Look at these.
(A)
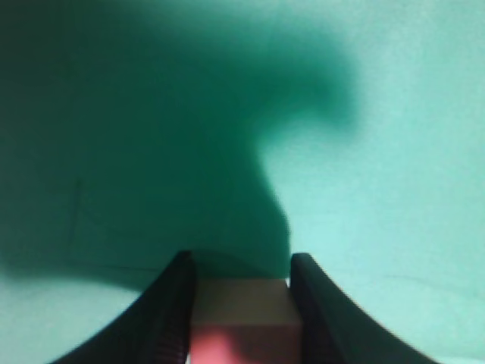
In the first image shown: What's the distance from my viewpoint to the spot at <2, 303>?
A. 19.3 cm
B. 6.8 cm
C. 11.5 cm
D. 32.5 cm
C
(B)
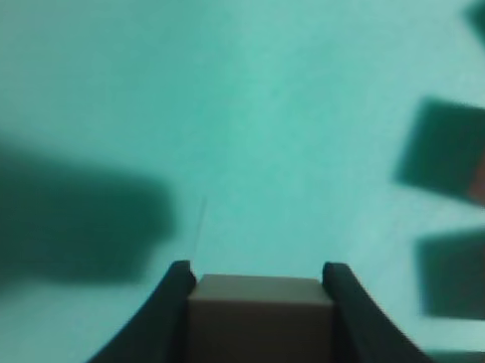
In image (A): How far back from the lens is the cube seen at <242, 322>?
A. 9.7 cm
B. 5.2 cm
A
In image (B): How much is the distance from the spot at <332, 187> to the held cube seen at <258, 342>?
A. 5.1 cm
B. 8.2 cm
B
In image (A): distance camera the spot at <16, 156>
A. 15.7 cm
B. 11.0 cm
B
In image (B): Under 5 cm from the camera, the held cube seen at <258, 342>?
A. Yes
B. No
B
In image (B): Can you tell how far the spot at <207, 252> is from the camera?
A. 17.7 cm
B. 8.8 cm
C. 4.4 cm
A
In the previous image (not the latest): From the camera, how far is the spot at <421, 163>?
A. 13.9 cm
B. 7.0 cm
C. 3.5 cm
A
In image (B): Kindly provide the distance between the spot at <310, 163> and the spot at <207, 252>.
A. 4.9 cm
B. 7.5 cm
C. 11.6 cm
A
